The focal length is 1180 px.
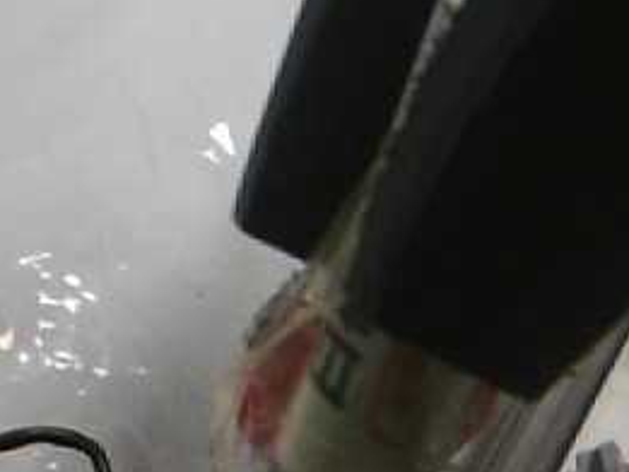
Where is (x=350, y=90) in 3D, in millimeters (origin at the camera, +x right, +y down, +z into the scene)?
(3, -14, 112)

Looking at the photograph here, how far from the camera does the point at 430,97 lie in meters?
0.098

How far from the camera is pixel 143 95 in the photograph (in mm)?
256

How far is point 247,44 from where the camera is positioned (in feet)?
0.929

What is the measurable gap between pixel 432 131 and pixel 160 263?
149mm

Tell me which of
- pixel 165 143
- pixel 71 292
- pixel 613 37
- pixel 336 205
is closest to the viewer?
pixel 613 37

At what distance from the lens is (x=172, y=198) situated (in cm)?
25.0

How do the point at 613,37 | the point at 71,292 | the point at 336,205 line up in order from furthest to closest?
the point at 71,292 → the point at 336,205 → the point at 613,37

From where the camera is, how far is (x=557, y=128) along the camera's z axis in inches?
3.75

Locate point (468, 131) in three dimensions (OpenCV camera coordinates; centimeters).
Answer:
(1.2, -0.8, 9.6)

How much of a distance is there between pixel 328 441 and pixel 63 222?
13.1cm

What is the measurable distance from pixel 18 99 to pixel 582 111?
0.528 ft

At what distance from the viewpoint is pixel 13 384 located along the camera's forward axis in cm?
20.9

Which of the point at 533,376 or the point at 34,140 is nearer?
the point at 533,376

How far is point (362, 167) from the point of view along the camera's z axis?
113 millimetres

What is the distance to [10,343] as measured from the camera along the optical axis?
212mm

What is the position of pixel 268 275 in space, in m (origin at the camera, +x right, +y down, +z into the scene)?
(-0.010, 0.009, 0.259)

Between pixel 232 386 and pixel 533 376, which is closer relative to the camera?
pixel 533 376

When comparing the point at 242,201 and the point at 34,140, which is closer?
the point at 242,201

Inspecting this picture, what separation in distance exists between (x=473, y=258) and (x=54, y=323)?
0.135 m

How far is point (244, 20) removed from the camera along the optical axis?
0.286 metres

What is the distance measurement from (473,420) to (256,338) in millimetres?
24

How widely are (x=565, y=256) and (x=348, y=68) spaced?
2.7cm
